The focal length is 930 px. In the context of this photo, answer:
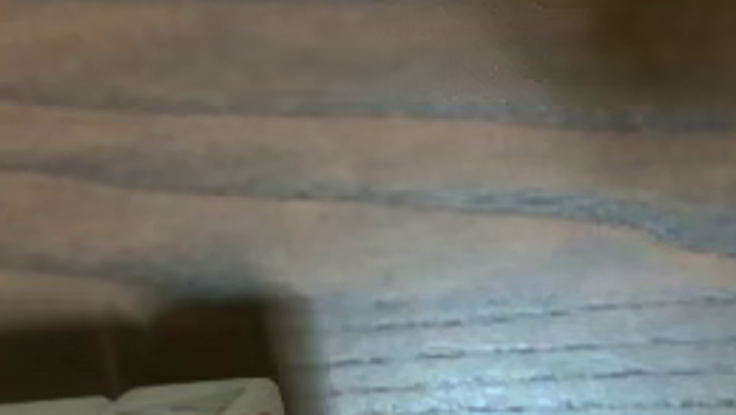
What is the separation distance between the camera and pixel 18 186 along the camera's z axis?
17.3 centimetres

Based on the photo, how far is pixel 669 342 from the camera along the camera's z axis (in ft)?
0.48

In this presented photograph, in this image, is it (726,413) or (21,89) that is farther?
(21,89)

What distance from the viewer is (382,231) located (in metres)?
0.16

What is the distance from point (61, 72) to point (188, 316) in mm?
46

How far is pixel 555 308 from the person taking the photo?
0.15 metres

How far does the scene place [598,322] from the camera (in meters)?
0.15

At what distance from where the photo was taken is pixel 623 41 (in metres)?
0.14

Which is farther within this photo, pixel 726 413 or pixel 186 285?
pixel 186 285

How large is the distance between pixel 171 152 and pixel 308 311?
0.115 feet

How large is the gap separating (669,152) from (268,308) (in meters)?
0.07

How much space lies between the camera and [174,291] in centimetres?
16.9

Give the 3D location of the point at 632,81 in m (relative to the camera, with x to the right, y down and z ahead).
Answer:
(0.041, -0.020, 0.140)

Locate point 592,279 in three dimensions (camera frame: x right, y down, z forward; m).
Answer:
(0.037, 0.012, 0.148)

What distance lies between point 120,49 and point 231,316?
0.158ft

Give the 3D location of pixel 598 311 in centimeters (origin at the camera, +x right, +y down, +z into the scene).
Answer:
(3.8, 1.7, 14.8)

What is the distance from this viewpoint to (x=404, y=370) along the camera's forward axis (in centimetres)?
16.0

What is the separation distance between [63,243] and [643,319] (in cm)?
10.1

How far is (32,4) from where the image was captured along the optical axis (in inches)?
6.50

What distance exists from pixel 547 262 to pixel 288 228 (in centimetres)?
4.4
